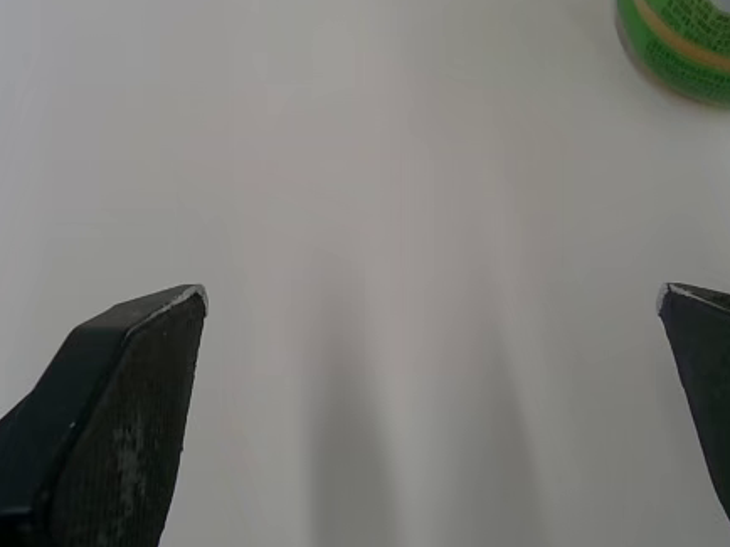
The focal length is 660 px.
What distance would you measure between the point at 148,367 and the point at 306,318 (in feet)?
0.291

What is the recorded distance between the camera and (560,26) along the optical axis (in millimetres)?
178

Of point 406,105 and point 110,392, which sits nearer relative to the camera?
point 110,392

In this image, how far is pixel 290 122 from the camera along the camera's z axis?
18.5 cm

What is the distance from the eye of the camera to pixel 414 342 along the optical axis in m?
0.159

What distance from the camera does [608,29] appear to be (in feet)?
0.572

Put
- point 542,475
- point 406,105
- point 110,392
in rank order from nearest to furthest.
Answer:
1. point 110,392
2. point 542,475
3. point 406,105

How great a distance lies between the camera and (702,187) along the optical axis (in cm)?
15.6

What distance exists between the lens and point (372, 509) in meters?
0.150

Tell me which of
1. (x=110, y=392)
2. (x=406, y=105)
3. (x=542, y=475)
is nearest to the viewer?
(x=110, y=392)

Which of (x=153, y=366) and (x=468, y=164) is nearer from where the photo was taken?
(x=153, y=366)

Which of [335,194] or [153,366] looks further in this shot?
[335,194]

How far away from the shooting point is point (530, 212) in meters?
0.163

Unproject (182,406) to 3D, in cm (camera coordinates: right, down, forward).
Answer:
(-2.4, 1.8, 9.0)

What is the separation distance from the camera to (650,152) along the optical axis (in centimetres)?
16.2

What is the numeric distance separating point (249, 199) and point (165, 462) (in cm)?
10.7

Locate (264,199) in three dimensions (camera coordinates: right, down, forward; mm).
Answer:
(-27, -20, 179)

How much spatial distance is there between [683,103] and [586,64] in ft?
0.088

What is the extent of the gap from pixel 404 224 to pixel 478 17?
6.6 cm

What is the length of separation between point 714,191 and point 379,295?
0.084m

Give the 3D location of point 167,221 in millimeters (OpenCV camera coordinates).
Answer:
(-54, -14, 183)

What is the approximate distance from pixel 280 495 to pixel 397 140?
0.308 ft

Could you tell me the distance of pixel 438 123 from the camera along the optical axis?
0.578 feet
